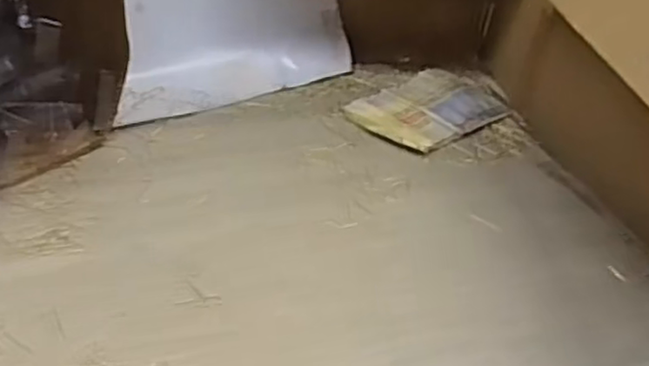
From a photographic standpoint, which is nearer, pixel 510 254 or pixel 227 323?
pixel 227 323

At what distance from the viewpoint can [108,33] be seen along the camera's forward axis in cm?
74.9

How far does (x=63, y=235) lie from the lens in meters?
0.664

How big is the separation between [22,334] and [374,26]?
2.188 feet

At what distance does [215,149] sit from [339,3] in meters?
0.334

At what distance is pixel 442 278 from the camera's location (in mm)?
672

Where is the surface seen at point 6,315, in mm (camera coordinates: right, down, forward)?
(-267, 112, 582)

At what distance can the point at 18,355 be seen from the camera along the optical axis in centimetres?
55.1

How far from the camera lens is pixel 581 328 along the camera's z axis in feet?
2.058

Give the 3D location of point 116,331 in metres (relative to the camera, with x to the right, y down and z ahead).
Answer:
(-0.174, 0.124, 0.579)

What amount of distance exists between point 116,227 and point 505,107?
1.773ft

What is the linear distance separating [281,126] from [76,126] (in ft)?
0.789

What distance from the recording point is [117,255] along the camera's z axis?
2.132 ft

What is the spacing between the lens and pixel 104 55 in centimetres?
76.0

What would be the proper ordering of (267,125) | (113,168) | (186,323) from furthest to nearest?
(267,125) > (113,168) > (186,323)

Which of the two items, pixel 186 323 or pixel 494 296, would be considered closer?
pixel 186 323

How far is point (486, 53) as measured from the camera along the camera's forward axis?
1.053 meters

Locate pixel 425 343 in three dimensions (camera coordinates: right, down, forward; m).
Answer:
(0.089, 0.140, 0.604)

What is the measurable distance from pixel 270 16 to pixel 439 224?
40.0 centimetres

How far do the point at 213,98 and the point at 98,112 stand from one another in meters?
0.188

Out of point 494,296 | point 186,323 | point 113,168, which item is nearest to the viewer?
point 186,323

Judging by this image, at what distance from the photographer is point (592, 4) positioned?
700 mm

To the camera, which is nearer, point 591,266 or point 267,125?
point 591,266
